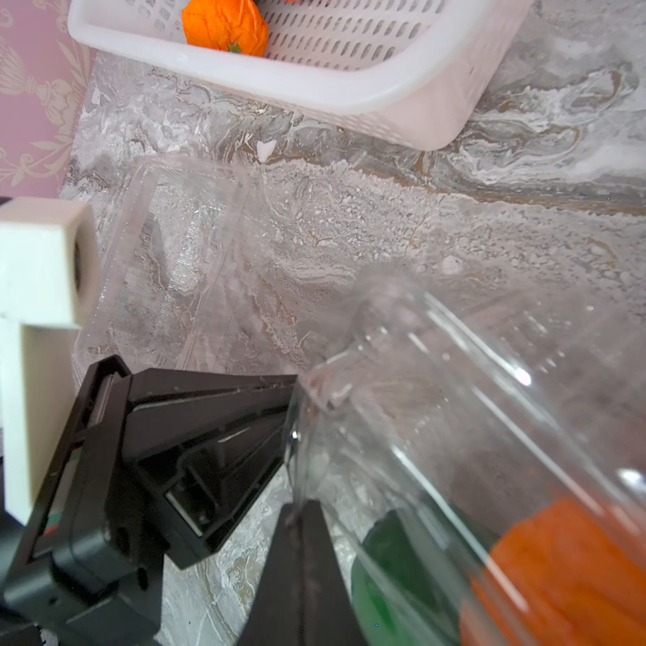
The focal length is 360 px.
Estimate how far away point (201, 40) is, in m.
0.276
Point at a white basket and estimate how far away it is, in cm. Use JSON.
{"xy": [386, 68], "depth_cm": 11.6}
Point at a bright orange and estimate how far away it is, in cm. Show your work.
Position in the image: (225, 25)
Opposite edges: (184, 28), (268, 28)
Span in the image = 268 - 184 = 84 px
True span ≈ 6.4 cm
Distance from the camera = focal length × true span / span in the image = 360 × 6.4 / 84 = 27.4 cm
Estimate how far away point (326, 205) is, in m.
0.252
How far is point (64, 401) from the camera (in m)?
0.137
